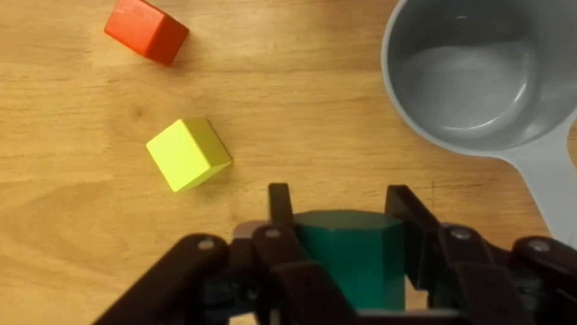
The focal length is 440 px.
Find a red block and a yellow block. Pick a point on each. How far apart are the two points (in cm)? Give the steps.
Red block: at (146, 28), depth ≈ 25.5 cm
Yellow block: at (186, 155), depth ≈ 25.5 cm
Offset in the image plane ≈ 7.6 cm
Depth offset = 25.5 - 25.5 = 0.0 cm
Total distance = √(offset in the image plane² + depth offset²) = √(7.6² + 0.0²) = 7.6 cm
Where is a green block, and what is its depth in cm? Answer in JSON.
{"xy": [361, 264], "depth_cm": 13.8}
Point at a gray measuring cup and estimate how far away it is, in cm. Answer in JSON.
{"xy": [491, 82], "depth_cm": 23.9}
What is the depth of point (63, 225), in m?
0.310
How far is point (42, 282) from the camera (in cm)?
31.5
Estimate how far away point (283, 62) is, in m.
0.269
